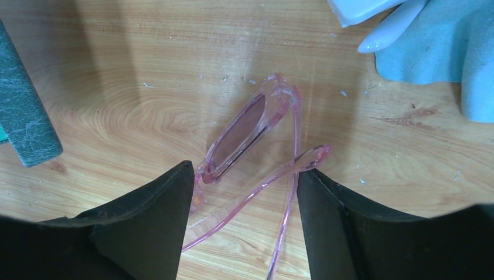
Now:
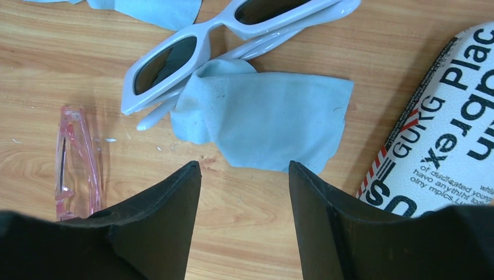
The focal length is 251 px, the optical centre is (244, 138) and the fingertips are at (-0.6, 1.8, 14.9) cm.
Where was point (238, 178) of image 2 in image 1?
[467, 140]
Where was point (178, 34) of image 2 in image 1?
out of view
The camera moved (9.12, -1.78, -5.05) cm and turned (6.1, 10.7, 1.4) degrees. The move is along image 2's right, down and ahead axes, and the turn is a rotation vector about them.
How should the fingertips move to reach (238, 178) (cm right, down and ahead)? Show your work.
Match in image 1: (467, 140)
Lens distortion: small
Without the rotation = (467, 140) rotated by (-6.1, -10.7, -1.4) degrees = (395, 161)
Disparity in x = 395 - 238 = 157 px
Pixels from centre = 395 - 244 = 151 px
Depth = (focal length × move right - pixels from centre × move ahead) / disparity = (251 × 9.12 - 151 × (-5.05)) / 157 = (2289.12 - (-762.55)) / 157 = 3051.67 / 157 = 19.4 cm
Right of the camera = (x - centre x) × depth / focal length = (238 - 244) × 19.4 / 251 = -0.5 cm
Down from the camera = (y - centre y) × depth / focal length = (178 - 138) × 19.4 / 251 = 3.1 cm
From the fingertips = (right, down, depth) - fingertips = (-0.5, 3.1, 19.4) - (-0.6, 1.8, 14.9) = (0.1, 1.3, 4.5) cm
Between the fingers? no
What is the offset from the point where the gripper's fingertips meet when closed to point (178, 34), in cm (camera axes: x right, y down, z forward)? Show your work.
Match in image 1: out of view, so can't triangulate
Depth ≈ 15.6 cm
Right of the camera = (x - centre x) × depth / focal length = (178 - 244) × 15.6 / 251 = -4.1 cm
Down from the camera = (y - centre y) × depth / focal length = (34 - 138) × 15.6 / 251 = -6.5 cm
From the fingertips = (right, down, depth) - fingertips = (-4.1, -6.5, 15.6) - (-0.6, 1.8, 14.9) = (-3.5, -8.3, 0.7) cm
Between the fingers? no
